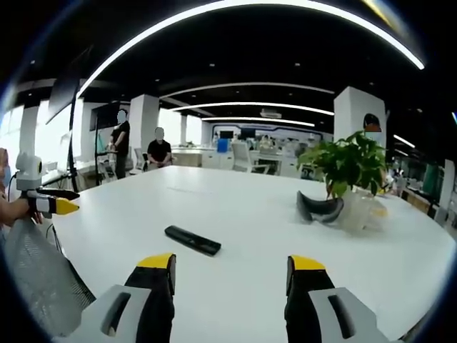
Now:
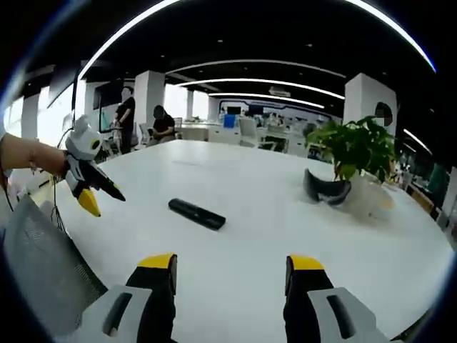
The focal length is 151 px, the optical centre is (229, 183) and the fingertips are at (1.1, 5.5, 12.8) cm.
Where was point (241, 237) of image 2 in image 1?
[237, 261]
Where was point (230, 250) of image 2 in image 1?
[226, 274]
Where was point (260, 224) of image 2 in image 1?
[255, 247]
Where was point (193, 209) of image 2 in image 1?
[189, 235]
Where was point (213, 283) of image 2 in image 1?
[211, 305]
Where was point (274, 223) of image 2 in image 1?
[269, 246]
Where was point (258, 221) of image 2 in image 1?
[253, 245]
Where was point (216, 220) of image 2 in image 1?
[211, 246]
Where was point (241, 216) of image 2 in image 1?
[237, 240]
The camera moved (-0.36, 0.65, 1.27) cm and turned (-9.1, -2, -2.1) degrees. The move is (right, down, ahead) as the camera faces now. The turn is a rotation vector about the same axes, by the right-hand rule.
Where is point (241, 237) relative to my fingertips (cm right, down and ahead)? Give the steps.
In image 1: (237, 261)
Lens distortion: small
Corrected for the turn = (237, 261) rotated by (9.1, 2, 2.1) degrees = (239, 233)
Disparity in y = 233 - 237 = -4 px, too small to triangulate
Depth by eye: about 28.5 cm
Right of the camera: about 2.4 cm
Down from the camera: about 10.8 cm
From the fingertips = (right, down, depth) - fingertips = (2.4, 10.8, 28.5) - (1.1, 5.5, 12.8) = (1.3, 5.3, 15.7) cm
Is that point where the fingertips would close? no
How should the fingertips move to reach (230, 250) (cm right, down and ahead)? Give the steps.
In image 1: (226, 274)
Lens distortion: too large to triangulate
Depth by eye: about 25.2 cm
Right of the camera: about 0.1 cm
Down from the camera: about 12.1 cm
From the fingertips = (right, down, depth) - fingertips = (0.1, 12.1, 25.2) - (1.1, 5.5, 12.8) = (-1.0, 6.6, 12.4) cm
Is that point where the fingertips would close? no
